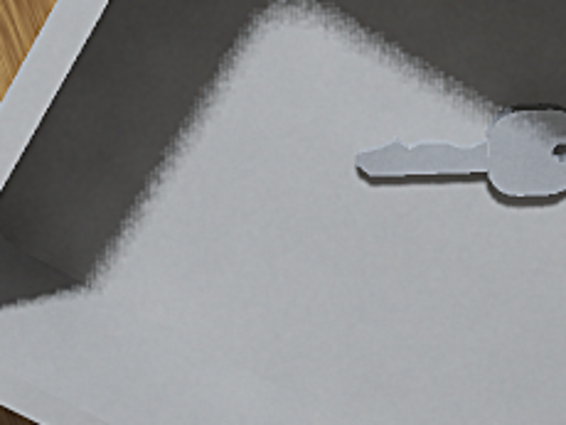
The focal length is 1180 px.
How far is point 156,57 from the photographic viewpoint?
0.23m

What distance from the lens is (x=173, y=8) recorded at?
0.23 metres

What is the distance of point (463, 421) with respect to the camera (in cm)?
26.6

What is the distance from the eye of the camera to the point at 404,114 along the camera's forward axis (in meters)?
0.23

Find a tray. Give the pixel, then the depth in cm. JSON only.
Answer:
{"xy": [414, 303], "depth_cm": 25.3}

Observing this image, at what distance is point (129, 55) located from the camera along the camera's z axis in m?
0.23

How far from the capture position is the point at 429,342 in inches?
10.13

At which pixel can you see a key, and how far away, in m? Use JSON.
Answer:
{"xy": [498, 153], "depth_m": 0.234}

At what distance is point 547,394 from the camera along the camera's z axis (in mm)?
263

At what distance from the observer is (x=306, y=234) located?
246 millimetres
